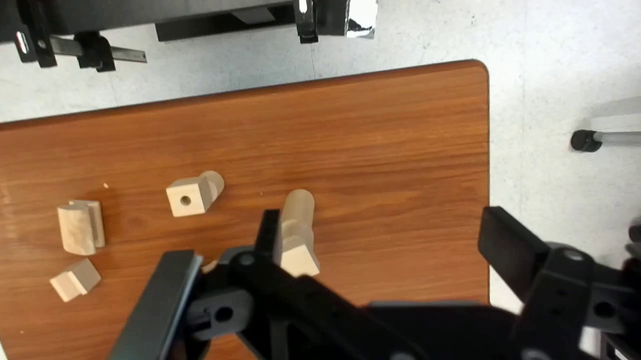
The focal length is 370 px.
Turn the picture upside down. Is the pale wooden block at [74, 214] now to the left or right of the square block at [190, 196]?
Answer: right
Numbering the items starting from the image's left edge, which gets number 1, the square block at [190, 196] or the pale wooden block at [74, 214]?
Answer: the pale wooden block
